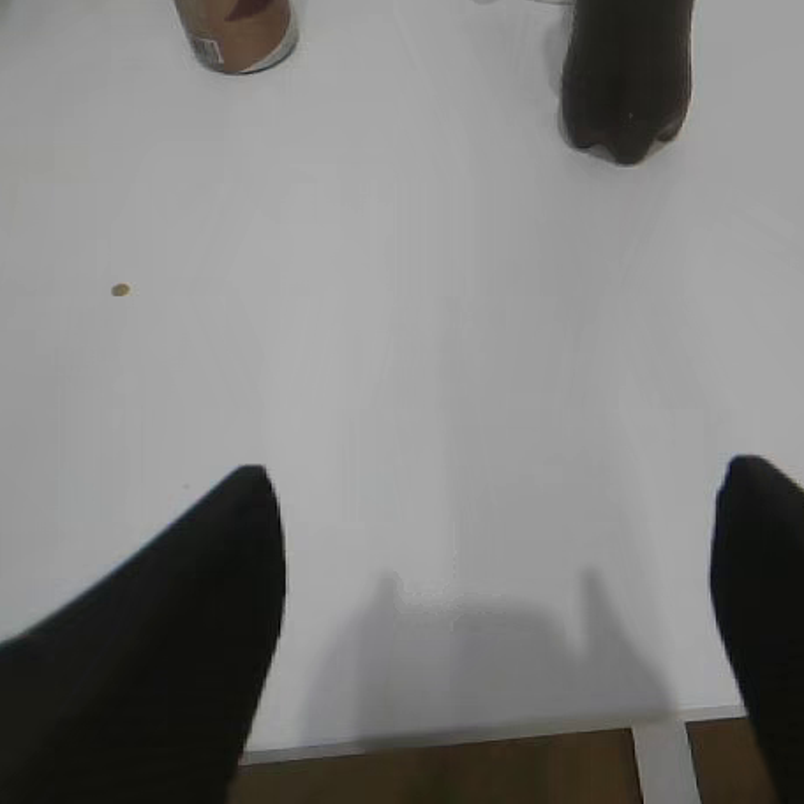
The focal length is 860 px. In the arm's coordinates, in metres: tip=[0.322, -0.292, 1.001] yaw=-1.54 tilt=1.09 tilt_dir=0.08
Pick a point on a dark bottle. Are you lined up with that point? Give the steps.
Dark bottle: pixel (630, 55)
Where the gripper would land if lowered vertically: (546, 791)
Error right in the image ≈ 0.049 m
Error up in the image ≈ 0.254 m
Image right, in the arm's axes = (cos(yaw), sin(yaw)) = (cos(-1.54), sin(-1.54)) = (0.031, -1.000)
Image up, in the arm's axes = (-sin(yaw), cos(yaw)) = (1.000, 0.031)
Move = error right × image right + error up × image up = 0.049 × (0.031, -1.000) + 0.254 × (1.000, 0.031) = (0.256, -0.041) m
Target = tip + move = (0.322, -0.292) + (0.256, -0.041) = (0.578, -0.333) m
Length of the move = √(0.256² + (-0.041)²) = 0.259 m
Lined up (within 0.02 m)? 0.259 ≥ 0.02, so no
